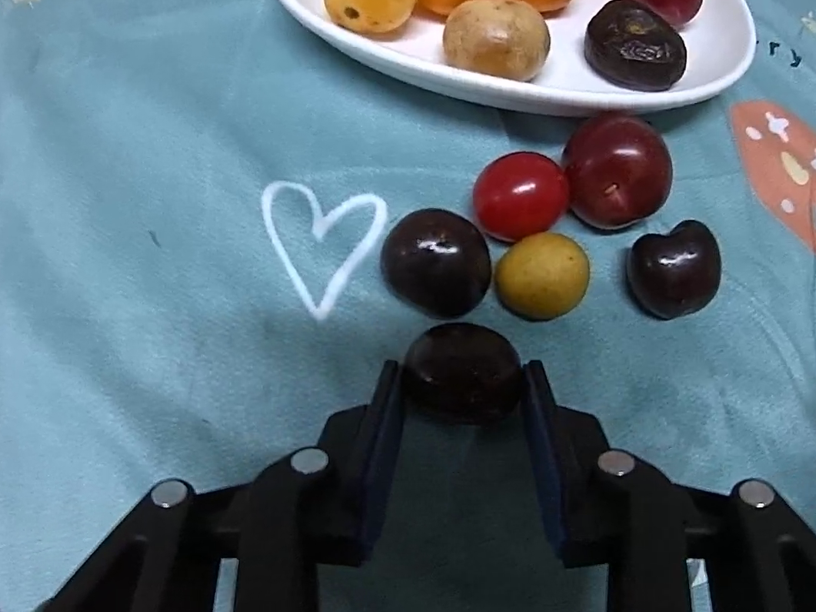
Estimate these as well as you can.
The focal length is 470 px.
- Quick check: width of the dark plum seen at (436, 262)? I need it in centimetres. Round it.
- 3 cm
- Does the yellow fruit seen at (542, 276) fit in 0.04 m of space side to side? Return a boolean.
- true
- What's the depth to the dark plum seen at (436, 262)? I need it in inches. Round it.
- 5 in
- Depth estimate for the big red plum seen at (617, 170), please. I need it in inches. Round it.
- 6 in
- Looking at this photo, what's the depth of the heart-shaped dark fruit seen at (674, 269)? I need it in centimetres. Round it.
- 13 cm
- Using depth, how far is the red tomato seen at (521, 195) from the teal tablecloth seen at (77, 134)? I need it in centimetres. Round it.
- 19 cm
